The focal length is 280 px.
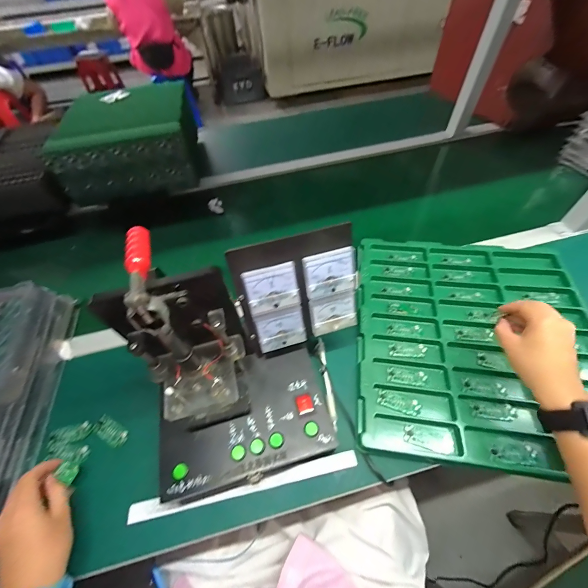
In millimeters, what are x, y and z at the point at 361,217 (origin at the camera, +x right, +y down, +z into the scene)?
(174, -198, 721)

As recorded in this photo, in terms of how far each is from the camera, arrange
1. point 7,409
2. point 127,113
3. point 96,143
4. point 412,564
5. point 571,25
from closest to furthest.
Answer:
1. point 7,409
2. point 412,564
3. point 96,143
4. point 127,113
5. point 571,25

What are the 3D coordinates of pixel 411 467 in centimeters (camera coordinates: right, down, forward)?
(15.4, 22.7, 36.7)

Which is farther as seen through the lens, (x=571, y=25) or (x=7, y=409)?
(x=571, y=25)

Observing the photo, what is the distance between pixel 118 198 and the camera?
711 millimetres

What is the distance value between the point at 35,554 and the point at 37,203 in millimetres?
720

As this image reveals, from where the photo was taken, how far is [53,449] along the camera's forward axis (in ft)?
1.331

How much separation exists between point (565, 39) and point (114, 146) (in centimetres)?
149.4

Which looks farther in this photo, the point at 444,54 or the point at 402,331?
the point at 444,54

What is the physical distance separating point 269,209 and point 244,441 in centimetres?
96.4

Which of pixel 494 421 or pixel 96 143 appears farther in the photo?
pixel 96 143

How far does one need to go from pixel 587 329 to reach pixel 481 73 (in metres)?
0.688

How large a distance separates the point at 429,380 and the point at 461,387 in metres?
0.045

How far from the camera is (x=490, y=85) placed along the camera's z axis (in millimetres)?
824

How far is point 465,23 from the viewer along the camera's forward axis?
3.000 ft

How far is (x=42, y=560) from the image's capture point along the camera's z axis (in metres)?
0.290

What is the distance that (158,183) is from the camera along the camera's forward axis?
0.711 m

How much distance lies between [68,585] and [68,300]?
1.418ft

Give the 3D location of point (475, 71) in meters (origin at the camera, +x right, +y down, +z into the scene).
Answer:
(0.472, -0.577, 0.727)

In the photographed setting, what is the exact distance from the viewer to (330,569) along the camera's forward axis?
0.397m

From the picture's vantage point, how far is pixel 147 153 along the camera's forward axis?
643 mm

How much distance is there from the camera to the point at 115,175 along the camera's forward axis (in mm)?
659

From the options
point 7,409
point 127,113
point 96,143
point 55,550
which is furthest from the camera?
point 127,113
